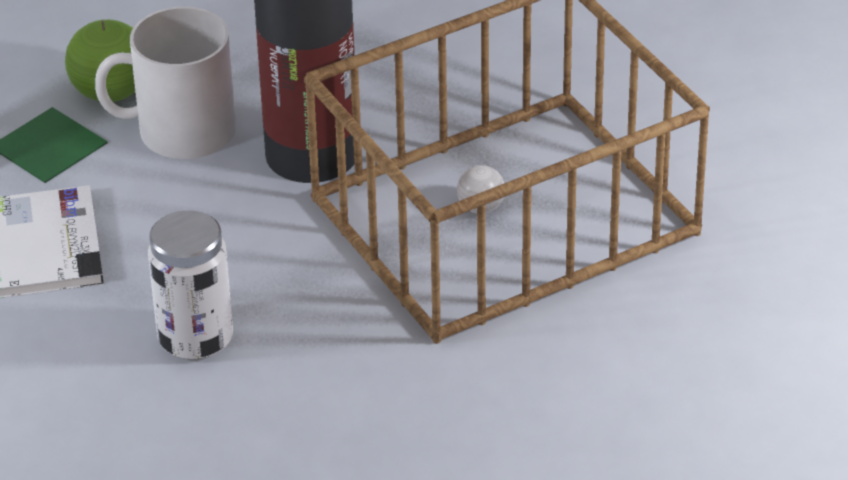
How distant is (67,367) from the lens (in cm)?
234.2

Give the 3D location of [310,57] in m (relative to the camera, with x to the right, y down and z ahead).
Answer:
(-0.101, -0.163, 2.425)

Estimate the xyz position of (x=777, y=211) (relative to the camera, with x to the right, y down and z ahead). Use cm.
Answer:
(32.3, -2.6, 248.0)

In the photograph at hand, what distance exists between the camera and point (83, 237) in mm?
2450

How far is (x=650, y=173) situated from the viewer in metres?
2.505

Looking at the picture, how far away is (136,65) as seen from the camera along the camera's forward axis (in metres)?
2.506

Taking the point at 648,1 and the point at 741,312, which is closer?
the point at 741,312

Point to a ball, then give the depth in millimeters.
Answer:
[478,183], 2455 millimeters

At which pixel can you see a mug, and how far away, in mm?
(178, 82), 2490 mm

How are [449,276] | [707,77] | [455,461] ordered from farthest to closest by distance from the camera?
[707,77] > [449,276] > [455,461]

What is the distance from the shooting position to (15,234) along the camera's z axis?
245.5 centimetres

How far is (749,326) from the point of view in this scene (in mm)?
2366

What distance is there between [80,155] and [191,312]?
1.030ft

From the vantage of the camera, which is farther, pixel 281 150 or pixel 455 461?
pixel 281 150

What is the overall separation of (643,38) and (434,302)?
0.482 m

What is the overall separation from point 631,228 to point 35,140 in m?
0.572

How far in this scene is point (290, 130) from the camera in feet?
8.147

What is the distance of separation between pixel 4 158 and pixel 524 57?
49.8cm

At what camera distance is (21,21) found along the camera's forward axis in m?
2.717
